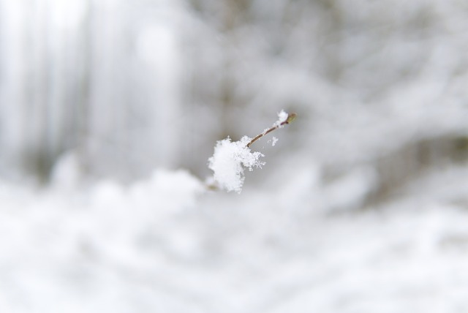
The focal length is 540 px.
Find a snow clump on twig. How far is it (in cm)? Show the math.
Location: (233, 163)
Endpoints: (219, 186), (248, 137)
Size in the image = √((248 − 219)² + (186 − 137)²) = 57 px
Actual size ≈ 2.3 cm
Distance = focal length × actual size / size in the image = 540 × 2.3 / 57 = 21.8 cm
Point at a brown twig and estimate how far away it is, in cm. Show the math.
Location: (273, 128)
Endpoints: (247, 144), (296, 114)
Size in the image = √((296 − 247)² + (144 − 114)²) = 57 px
Actual size ≈ 2.1 cm
Distance = focal length × actual size / size in the image = 540 × 2.1 / 57 = 19.9 cm
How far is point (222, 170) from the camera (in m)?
0.212
